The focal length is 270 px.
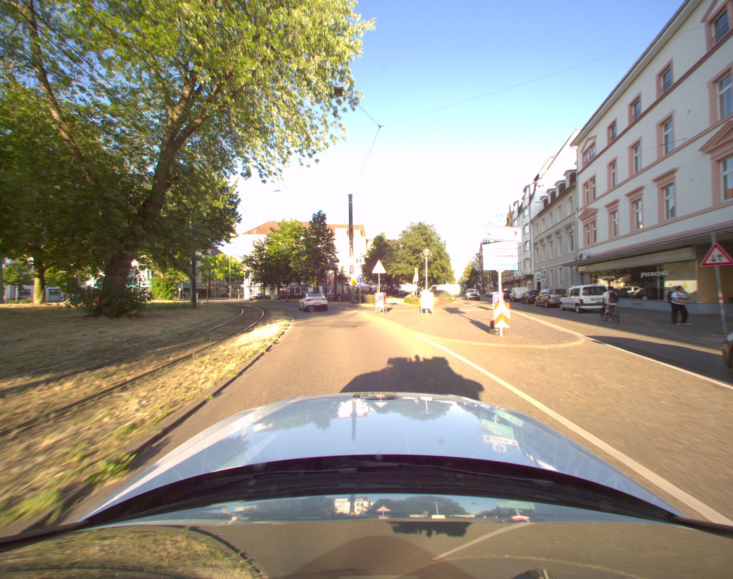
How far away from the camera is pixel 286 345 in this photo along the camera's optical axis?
312 inches

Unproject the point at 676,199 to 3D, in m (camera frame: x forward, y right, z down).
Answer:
(15.21, 16.92, -4.84)

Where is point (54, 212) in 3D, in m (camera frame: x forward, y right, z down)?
(10.32, -11.95, -2.80)

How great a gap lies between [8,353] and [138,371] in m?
3.52

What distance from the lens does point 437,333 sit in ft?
30.0

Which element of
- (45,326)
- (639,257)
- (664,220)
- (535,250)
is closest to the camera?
(45,326)

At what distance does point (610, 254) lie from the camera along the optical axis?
19.0 meters

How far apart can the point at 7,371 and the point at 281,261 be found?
3835 centimetres

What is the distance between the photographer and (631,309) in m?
18.0

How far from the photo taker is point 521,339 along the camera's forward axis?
7.93 m

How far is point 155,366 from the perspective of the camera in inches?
236

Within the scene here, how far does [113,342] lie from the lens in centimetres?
816

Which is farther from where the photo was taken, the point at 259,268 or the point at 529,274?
the point at 259,268

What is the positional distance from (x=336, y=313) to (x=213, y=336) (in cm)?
958

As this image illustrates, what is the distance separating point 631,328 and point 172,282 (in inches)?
1864

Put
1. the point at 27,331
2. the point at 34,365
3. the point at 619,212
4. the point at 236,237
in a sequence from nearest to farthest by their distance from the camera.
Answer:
the point at 34,365 < the point at 27,331 < the point at 619,212 < the point at 236,237

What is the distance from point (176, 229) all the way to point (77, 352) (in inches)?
299

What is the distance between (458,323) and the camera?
473 inches

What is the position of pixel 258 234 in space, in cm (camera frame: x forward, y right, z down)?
(7296, -3002, -1396)

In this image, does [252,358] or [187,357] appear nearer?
[252,358]

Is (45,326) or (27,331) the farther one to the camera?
(45,326)

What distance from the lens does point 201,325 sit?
43.7 ft

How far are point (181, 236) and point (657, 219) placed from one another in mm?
27386
